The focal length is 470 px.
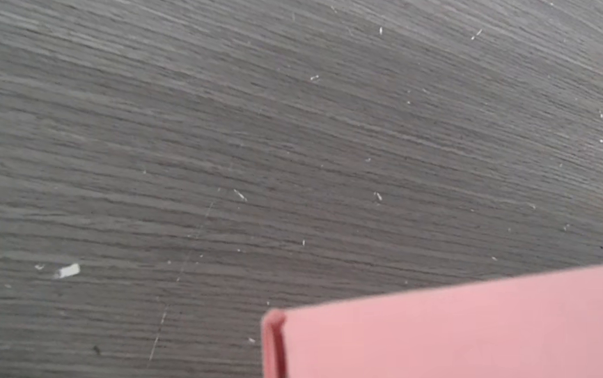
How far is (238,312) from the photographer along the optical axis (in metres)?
0.166

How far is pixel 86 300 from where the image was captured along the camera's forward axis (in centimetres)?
14.6

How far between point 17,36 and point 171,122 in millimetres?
53

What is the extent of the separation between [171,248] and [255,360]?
0.158 ft

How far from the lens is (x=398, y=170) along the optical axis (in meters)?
0.206

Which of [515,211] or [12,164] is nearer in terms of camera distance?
[12,164]

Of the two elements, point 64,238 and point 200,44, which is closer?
point 64,238

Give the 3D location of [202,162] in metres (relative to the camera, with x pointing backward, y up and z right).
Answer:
(-0.169, 0.009, -0.036)

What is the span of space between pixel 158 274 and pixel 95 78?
0.065 meters

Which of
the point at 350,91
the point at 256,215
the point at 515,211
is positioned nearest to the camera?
the point at 256,215

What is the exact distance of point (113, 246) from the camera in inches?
5.97

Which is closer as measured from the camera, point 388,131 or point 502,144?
point 388,131

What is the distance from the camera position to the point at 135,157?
6.26 inches

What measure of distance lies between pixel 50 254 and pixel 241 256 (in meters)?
0.062

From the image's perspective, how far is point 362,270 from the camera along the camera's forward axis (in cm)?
19.1

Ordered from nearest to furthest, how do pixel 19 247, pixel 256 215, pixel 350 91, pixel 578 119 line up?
pixel 19 247 → pixel 256 215 → pixel 350 91 → pixel 578 119

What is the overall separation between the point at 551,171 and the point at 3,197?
0.808 ft

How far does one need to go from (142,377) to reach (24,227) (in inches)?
2.26

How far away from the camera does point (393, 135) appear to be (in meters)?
0.207

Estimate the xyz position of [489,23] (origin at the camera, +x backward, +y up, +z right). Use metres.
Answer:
(-0.244, 0.078, 0.096)

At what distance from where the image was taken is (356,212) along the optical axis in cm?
19.4

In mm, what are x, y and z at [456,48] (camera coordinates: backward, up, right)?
(-232, 63, 75)

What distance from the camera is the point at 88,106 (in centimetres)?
15.5
